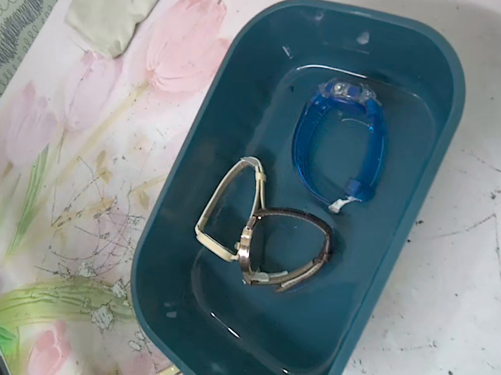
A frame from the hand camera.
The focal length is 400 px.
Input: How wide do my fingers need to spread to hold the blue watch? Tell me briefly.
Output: 0.068 m, roughly.
